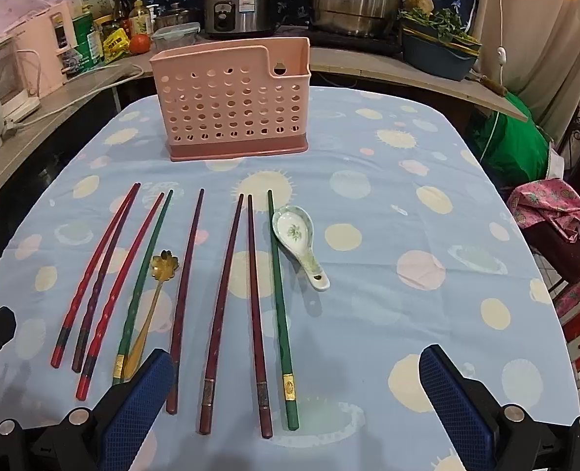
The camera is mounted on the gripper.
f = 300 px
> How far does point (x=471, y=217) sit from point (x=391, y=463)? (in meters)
0.285
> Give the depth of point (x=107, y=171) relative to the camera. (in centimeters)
37.6
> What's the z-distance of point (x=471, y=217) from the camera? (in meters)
0.319
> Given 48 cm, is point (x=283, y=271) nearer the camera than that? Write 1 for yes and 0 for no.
1
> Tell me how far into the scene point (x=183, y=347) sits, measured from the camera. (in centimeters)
21.2
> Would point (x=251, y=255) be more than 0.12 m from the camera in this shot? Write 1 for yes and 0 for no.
1
